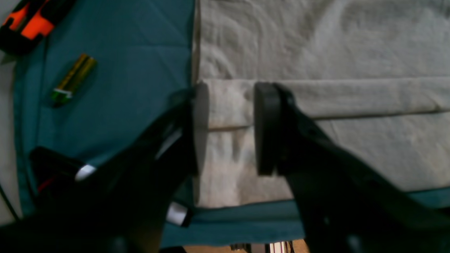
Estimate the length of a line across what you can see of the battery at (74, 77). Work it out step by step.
True size ~ 5.5 cm
Edge pixels: (54, 104), (91, 57)
Apparent size = sqrt((91 - 54)**2 + (104 - 57)**2) = 60 px
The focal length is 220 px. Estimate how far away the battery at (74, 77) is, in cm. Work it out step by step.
Distance = focal length * true size / apparent size = 220 * 5.5 / 60 = 20.2 cm
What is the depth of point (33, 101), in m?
0.20
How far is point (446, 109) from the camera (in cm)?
24.1
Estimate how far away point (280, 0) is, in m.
0.24
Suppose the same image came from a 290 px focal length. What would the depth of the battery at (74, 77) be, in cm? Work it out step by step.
Distance = focal length * true size / apparent size = 290 * 5.5 / 60 = 26.6 cm
